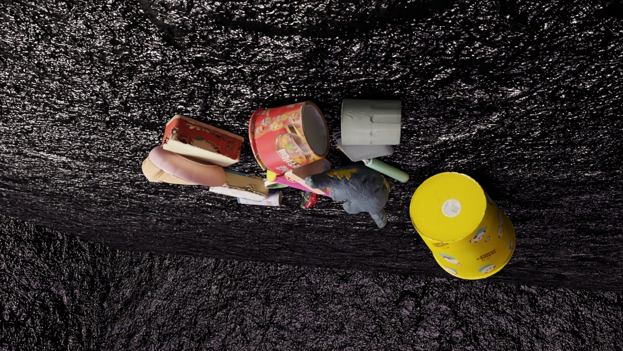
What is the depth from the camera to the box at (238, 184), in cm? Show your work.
Edges: (210, 186), (265, 198)
Physical size across the line of sight ~ 16.8 cm
Size in the image = sqrt((265 - 210)**2 + (198 - 186)**2) = 56 px
Focal length ~ 450 px
Distance = focal length * physical size / size in the image = 450 * 16.8 / 56 = 135.0 cm
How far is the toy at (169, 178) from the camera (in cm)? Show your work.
Edges: (144, 159), (197, 185)
Physical size across the line of sight ~ 15.9 cm
Size in the image = sqrt((197 - 144)**2 + (185 - 159)**2) = 59 px
Distance = focal length * physical size / size in the image = 450 * 15.9 / 59 = 121.3 cm
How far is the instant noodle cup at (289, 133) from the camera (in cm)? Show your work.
Edges: (249, 137), (329, 138)
Physical size across the line of sight ~ 15.4 cm
Size in the image = sqrt((329 - 249)**2 + (138 - 137)**2) = 80 px
Distance = focal length * physical size / size in the image = 450 * 15.4 / 80 = 86.6 cm
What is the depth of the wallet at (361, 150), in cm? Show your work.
Edges: (332, 135), (393, 152)
Physical size across the line of sight ~ 13.4 cm
Size in the image = sqrt((393 - 332)**2 + (152 - 135)**2) = 63 px
Distance = focal length * physical size / size in the image = 450 * 13.4 / 63 = 95.7 cm
